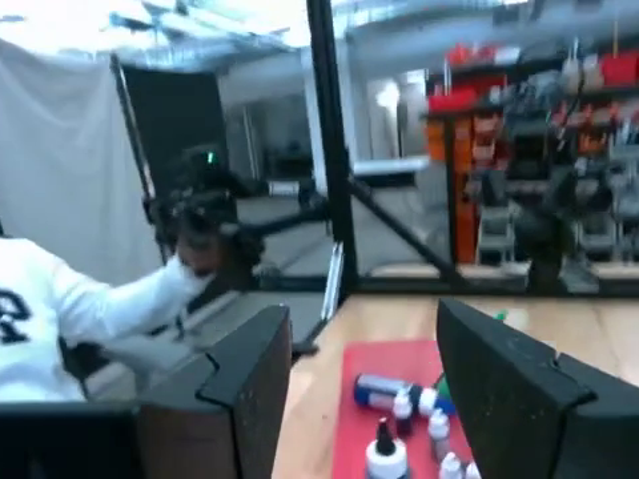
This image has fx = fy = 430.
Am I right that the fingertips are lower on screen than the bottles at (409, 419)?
no
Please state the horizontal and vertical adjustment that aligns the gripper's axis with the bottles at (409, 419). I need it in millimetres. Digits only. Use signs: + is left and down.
[-80, 282]
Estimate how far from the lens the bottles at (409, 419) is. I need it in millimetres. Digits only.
457
